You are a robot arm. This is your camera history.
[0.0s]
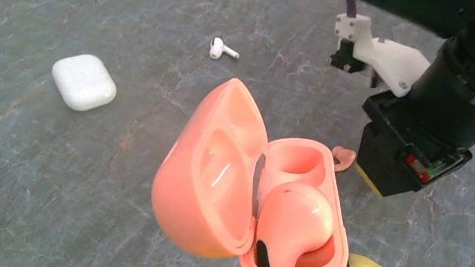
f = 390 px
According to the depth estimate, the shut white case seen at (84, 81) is 33.9 centimetres from the camera.
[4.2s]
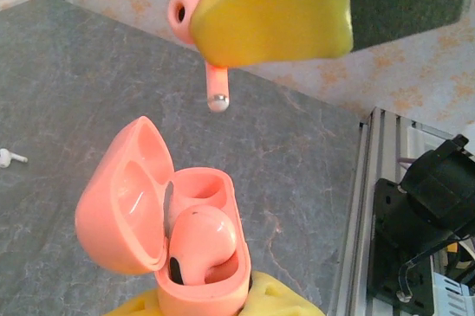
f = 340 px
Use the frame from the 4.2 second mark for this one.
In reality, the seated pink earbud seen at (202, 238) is 1.5 centimetres wide.
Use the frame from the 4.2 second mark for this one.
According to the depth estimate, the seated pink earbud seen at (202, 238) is 7.3 centimetres from the camera.
